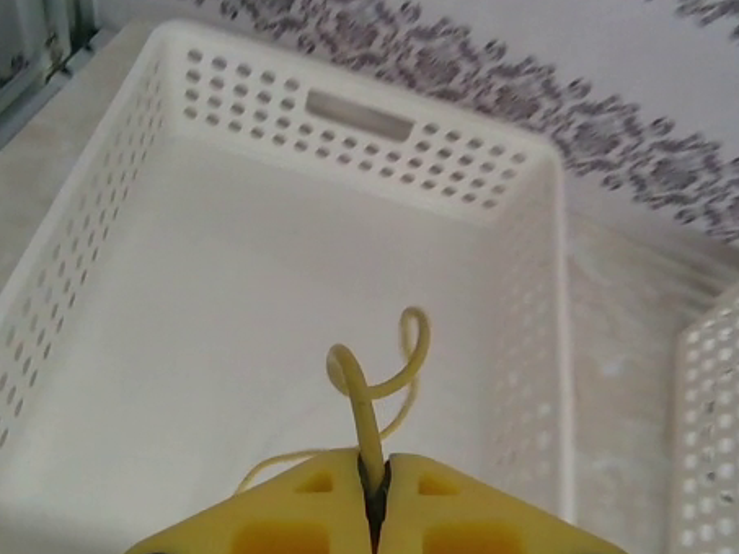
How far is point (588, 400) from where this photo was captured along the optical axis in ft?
1.332

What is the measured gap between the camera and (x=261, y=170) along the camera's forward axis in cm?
42.4

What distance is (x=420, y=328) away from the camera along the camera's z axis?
1.268 ft

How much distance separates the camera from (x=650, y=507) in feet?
1.240

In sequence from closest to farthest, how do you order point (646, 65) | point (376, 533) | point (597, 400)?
point (376, 533) < point (646, 65) < point (597, 400)

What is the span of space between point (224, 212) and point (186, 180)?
0.034m

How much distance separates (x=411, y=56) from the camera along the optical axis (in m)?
0.426

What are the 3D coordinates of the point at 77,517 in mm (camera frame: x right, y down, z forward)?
(-135, 111, 298)

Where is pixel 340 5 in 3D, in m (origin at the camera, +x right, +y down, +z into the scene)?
(-0.019, -0.178, 0.413)

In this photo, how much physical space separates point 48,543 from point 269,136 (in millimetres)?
258

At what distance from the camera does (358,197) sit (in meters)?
0.433

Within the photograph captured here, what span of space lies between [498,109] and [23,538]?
1.208 feet

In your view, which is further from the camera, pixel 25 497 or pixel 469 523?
pixel 25 497

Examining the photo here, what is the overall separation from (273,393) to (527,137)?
0.215 m

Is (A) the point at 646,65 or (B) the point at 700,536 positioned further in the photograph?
(A) the point at 646,65

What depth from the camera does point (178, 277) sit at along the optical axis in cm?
37.2

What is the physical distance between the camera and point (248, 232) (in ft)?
1.310
